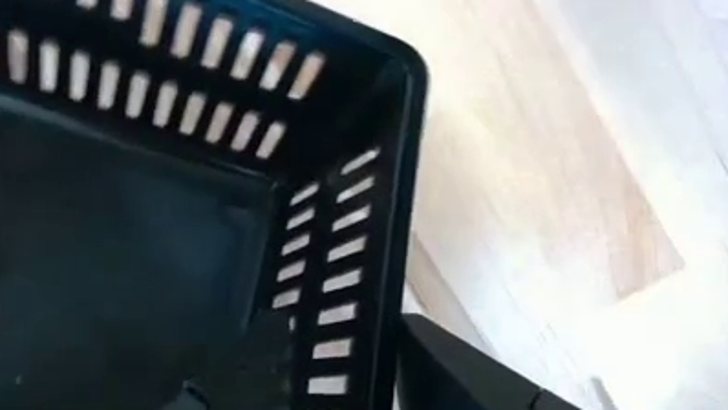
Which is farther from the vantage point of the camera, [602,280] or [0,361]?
[602,280]

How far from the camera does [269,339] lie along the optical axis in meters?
0.090

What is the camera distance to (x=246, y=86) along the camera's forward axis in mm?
161

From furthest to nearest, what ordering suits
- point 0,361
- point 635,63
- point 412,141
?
point 635,63 > point 0,361 > point 412,141

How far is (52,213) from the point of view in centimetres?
18.5

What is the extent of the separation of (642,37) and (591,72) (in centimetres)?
1.9

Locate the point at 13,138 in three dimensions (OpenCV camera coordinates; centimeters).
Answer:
(-11.5, -2.2, 18.4)

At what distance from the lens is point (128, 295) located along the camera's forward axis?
0.188m

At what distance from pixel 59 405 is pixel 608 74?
21.5 centimetres

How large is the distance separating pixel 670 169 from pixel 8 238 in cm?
22.6

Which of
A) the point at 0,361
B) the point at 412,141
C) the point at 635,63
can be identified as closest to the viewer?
the point at 412,141

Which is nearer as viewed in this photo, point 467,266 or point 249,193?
point 249,193

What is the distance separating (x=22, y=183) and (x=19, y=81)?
3.3cm

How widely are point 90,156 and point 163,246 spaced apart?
0.038m

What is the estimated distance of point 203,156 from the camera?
19.8 centimetres

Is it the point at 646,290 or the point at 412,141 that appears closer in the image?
the point at 412,141

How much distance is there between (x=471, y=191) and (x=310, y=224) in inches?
2.99

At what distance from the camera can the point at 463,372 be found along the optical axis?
0.263 feet

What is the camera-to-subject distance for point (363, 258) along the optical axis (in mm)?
131

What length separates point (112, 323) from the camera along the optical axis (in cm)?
18.6

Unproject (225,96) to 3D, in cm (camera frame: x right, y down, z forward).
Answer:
(-3.9, -3.1, 16.7)

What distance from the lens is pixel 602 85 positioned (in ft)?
0.717

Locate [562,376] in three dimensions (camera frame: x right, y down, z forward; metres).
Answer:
(0.074, 0.065, 0.228)
